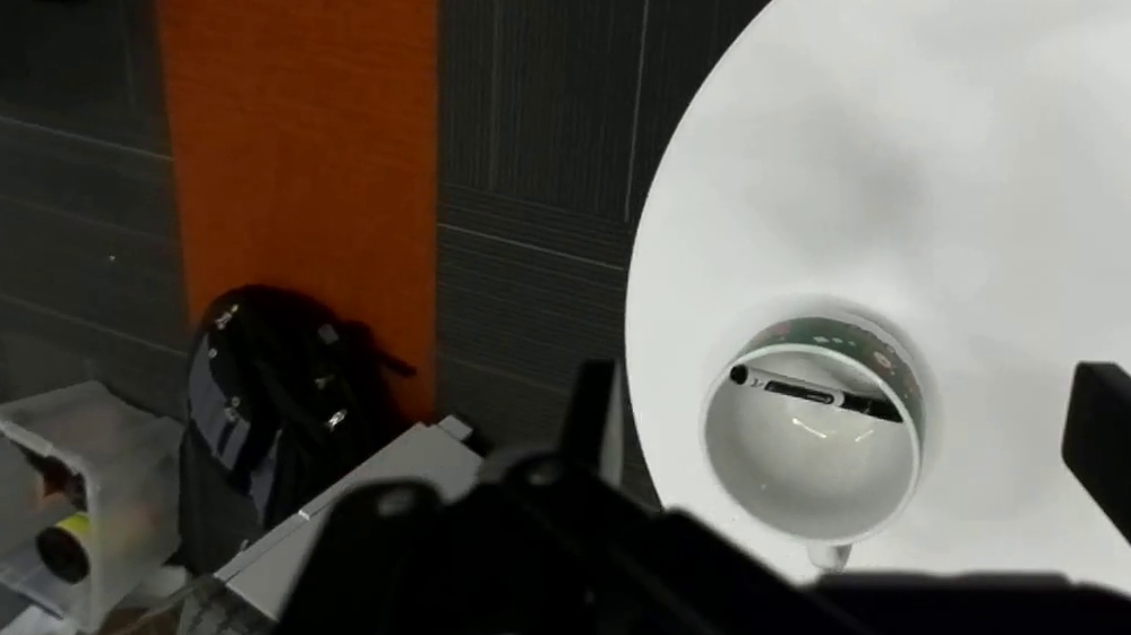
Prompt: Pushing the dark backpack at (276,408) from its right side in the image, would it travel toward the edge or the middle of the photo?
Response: the edge

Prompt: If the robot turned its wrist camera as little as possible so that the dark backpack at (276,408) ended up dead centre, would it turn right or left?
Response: left

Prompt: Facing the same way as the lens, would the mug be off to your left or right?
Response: right

